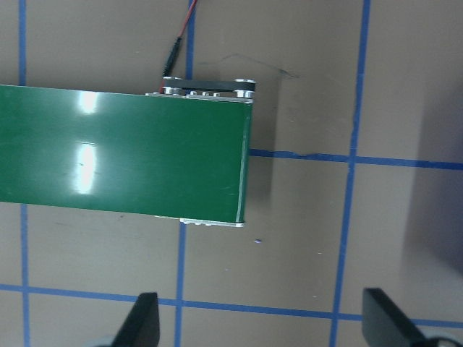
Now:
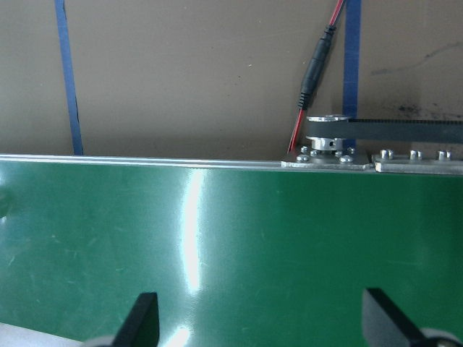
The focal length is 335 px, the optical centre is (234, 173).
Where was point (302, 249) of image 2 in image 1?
[154, 136]
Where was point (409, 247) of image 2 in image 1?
[200, 134]
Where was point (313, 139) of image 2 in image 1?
[165, 88]
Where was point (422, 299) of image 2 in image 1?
[207, 160]
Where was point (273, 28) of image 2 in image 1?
[151, 34]
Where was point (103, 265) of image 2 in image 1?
[39, 150]
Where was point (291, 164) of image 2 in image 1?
[150, 94]
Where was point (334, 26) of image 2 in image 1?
[181, 37]
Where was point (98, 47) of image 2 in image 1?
[44, 29]
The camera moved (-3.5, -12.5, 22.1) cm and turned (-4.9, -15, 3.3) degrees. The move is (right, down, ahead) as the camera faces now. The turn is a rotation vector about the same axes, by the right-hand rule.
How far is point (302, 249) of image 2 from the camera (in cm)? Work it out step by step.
Match in image 1: (154, 136)
Lens distortion: small
Without the rotation = (154, 136) rotated by (4.9, 15, -3.3) degrees = (240, 110)
Disparity in y = 110 - 249 = -139 px
Pixels from centre = 110 - 173 = -63 px
Depth = (focal length * move down - pixels from centre * move ahead) / disparity = (335 * (-12.5) - (-63) * 22.1) / (-139) = (-4187.5 - (-1392.3)) / (-139) = -2795.2 / (-139) = 20.1 cm
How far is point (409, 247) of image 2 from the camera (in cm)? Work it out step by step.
Match in image 1: (200, 134)
Lens distortion: small
Without the rotation = (200, 134) rotated by (4.9, 15, -3.3) degrees = (285, 104)
Disparity in y = 104 - 247 = -143 px
Pixels from centre = 104 - 173 = -69 px
Depth = (focal length * move down - pixels from centre * move ahead) / disparity = (335 * (-12.5) - (-69) * 22.1) / (-143) = (-4187.5 - (-1524.9)) / (-143) = -2662.6 / (-143) = 18.6 cm
